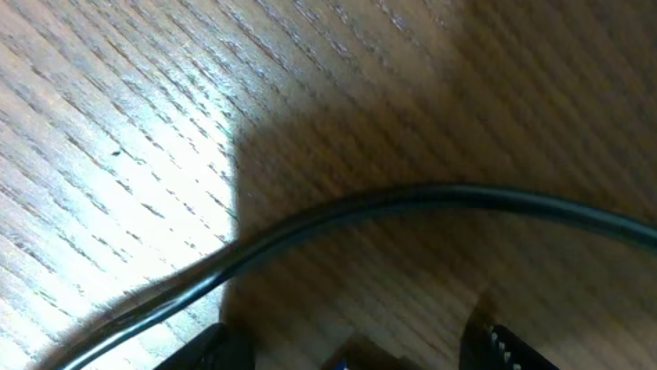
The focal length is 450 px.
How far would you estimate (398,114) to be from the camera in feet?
0.26

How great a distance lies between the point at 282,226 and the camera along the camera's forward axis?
0.09m

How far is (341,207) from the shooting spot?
0.09m

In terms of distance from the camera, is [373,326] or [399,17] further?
[373,326]

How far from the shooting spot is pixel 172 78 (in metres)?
0.08

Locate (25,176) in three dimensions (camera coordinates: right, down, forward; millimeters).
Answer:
(-57, -2, 88)

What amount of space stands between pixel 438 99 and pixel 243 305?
0.188ft

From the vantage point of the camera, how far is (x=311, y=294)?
9.3 centimetres

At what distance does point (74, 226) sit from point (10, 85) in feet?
0.09

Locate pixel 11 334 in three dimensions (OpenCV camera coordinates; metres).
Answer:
(-0.068, 0.032, 0.100)

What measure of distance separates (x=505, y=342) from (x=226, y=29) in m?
0.07

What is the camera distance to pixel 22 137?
0.281ft

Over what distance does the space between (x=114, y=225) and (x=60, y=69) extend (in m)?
0.03

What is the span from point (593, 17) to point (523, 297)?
5.5cm

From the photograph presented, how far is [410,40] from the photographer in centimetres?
7.6

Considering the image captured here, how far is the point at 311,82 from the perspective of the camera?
0.08m

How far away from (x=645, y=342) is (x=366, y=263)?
0.210ft

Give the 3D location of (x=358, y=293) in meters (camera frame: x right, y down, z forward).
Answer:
(0.006, 0.022, 0.092)

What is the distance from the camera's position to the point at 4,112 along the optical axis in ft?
0.28
